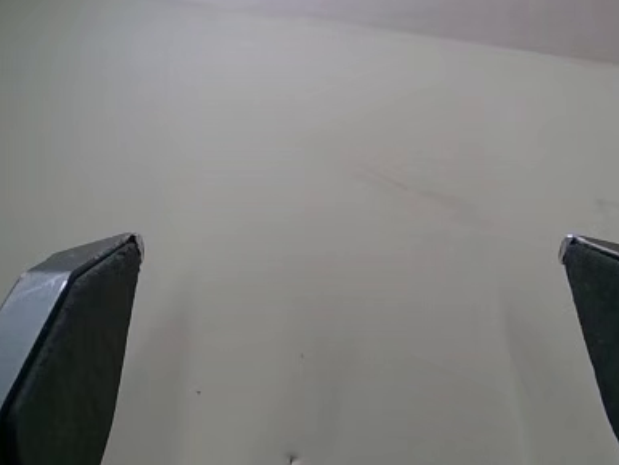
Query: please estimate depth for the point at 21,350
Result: 6.6 centimeters
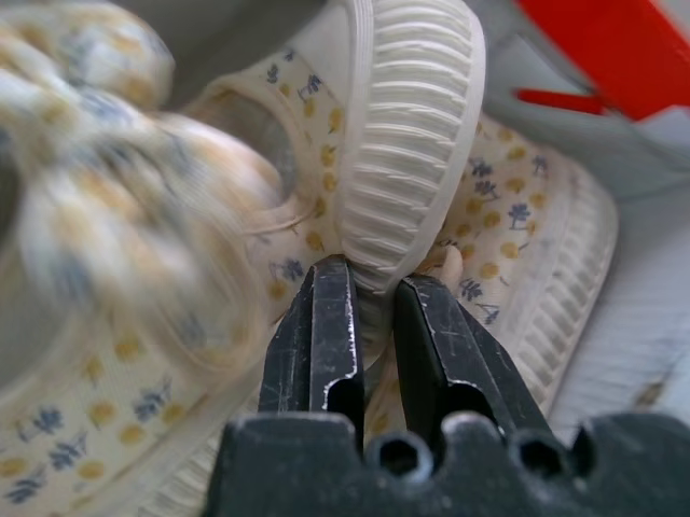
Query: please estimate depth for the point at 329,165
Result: 10.9 centimeters
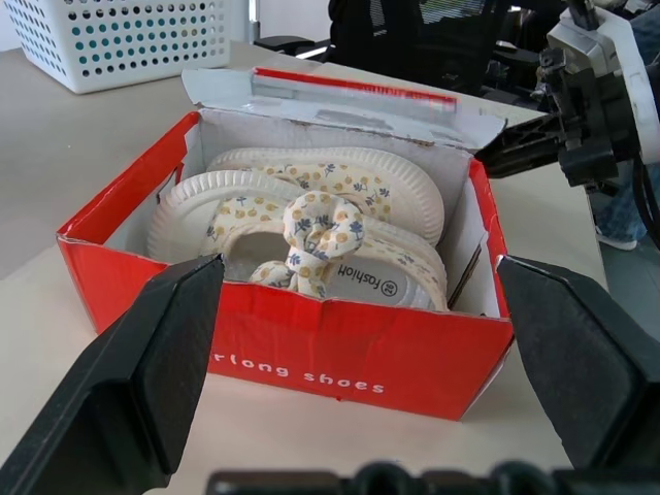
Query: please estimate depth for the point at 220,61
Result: 52.0 centimeters
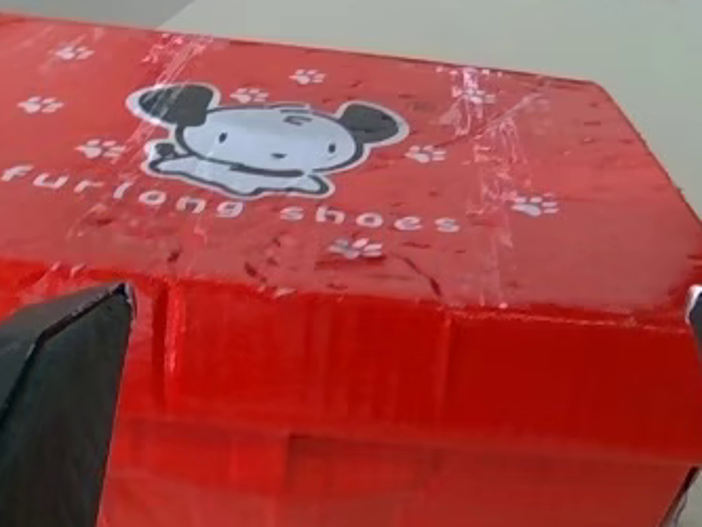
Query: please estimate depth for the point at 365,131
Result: 19.3 centimeters
